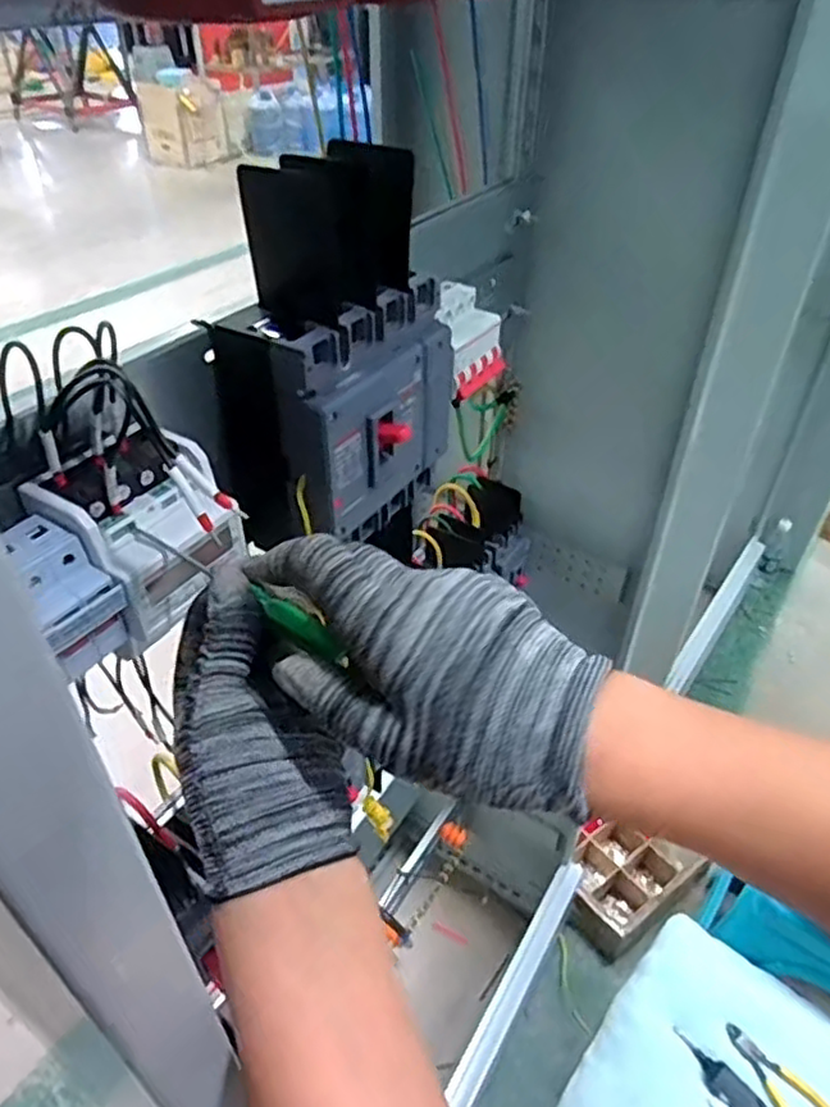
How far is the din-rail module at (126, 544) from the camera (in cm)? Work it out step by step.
Opposite edges: (46, 472), (158, 642)
Actual size ≈ 10.4 cm
Size in pixels = √((158 − 46)² + (642 − 472)²) = 204 px
Focal length ≈ 740 px
Depth = focal length × actual size / size in pixels = 740 × 10.4 / 204 = 37.7 cm
